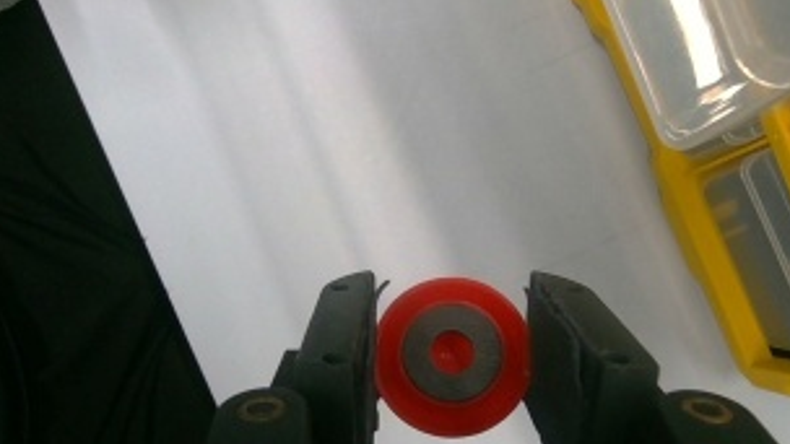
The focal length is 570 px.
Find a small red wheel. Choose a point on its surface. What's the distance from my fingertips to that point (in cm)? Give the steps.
Where the fingertips would meet: at (451, 339), depth ≈ 11.2 cm
Small red wheel: at (450, 331), depth ≈ 9.6 cm
Forward = object depth - fingertip depth = 9.6 - 11.2 = -1.6 cm
Right of the fingertips ≈ -0.1 cm
Down from the fingertips ≈ -0.2 cm
Straight-line distance = √(forward² + right² + down²) = √((-1.6)² + (-0.1)² + (-0.2)²) = 1.6 cm
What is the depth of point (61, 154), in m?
0.42
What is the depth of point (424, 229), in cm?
36.6
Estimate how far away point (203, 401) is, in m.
0.44
